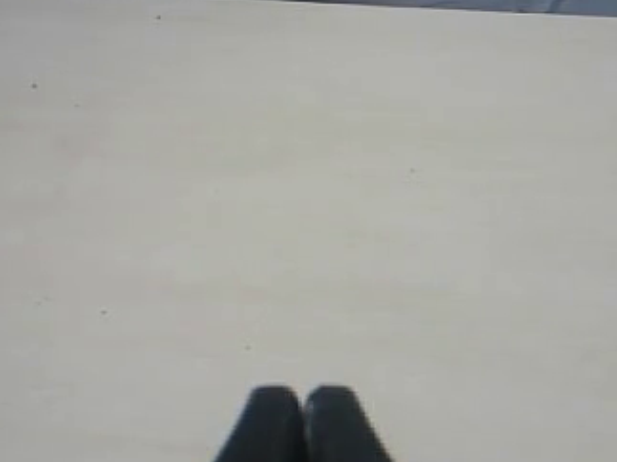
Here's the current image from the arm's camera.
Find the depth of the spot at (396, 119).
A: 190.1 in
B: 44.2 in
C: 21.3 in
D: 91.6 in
C
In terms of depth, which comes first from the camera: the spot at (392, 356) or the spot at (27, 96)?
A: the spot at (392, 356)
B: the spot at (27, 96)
A
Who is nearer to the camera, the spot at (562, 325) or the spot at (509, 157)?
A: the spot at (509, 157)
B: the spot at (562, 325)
B
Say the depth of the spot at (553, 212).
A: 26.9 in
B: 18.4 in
B
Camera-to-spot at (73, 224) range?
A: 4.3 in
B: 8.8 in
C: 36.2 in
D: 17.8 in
D
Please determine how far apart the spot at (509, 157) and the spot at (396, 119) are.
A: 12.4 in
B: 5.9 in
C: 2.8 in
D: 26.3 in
C
